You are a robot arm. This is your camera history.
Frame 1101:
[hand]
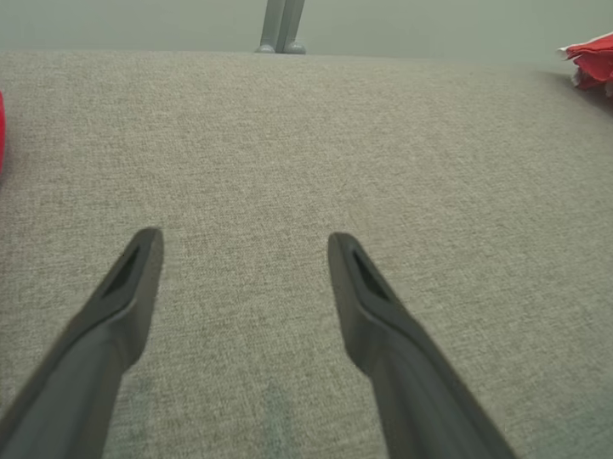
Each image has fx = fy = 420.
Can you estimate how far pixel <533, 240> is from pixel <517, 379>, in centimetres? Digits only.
8.7
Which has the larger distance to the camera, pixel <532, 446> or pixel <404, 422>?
pixel <532, 446>
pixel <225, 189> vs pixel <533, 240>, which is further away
pixel <533, 240>
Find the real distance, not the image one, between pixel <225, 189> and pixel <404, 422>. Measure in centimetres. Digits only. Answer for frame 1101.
15.2
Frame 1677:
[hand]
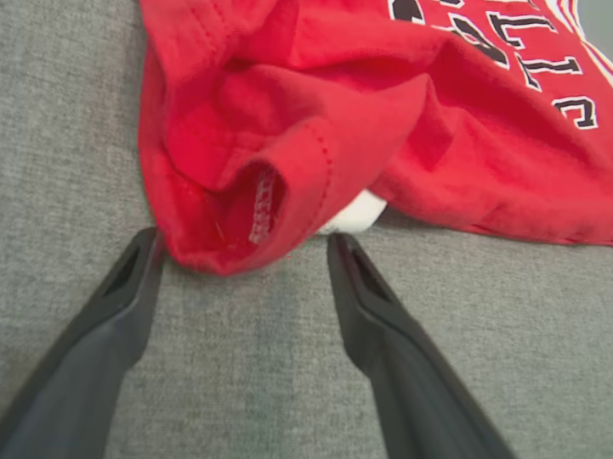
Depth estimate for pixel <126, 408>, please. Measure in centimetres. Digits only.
8.2
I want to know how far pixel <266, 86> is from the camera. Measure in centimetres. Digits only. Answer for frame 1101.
29.0
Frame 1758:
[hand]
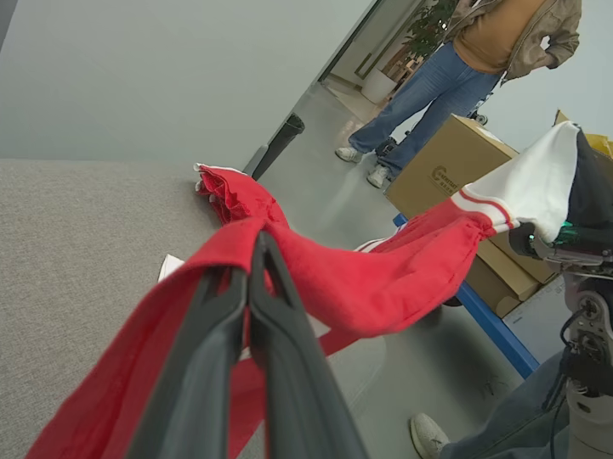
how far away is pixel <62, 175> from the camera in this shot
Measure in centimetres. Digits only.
48.7
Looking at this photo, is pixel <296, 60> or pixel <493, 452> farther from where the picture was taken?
pixel <296, 60>
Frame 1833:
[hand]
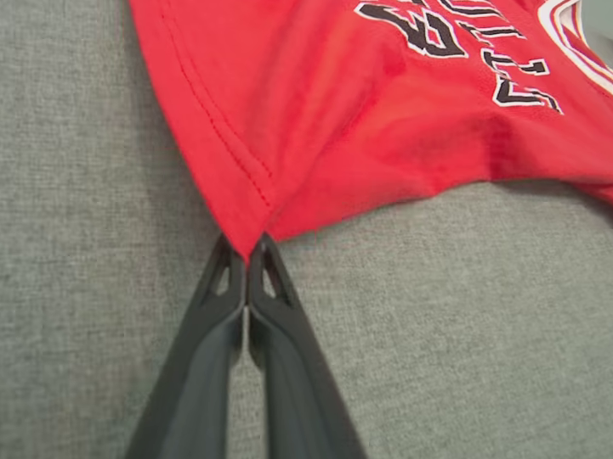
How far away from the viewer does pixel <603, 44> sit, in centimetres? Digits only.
46.8
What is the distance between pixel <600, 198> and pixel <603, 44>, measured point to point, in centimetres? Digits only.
30.8
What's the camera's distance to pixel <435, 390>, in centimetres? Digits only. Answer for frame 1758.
159.5
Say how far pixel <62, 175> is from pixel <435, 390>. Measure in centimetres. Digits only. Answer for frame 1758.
150.2
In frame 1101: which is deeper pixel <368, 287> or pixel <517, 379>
pixel <517, 379>
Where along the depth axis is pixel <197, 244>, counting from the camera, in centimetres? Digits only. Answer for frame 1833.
12.3
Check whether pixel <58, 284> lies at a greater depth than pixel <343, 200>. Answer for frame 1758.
nope
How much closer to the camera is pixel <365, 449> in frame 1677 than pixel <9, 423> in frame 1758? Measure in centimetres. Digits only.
15.0
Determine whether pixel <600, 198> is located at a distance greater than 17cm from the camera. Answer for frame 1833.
yep
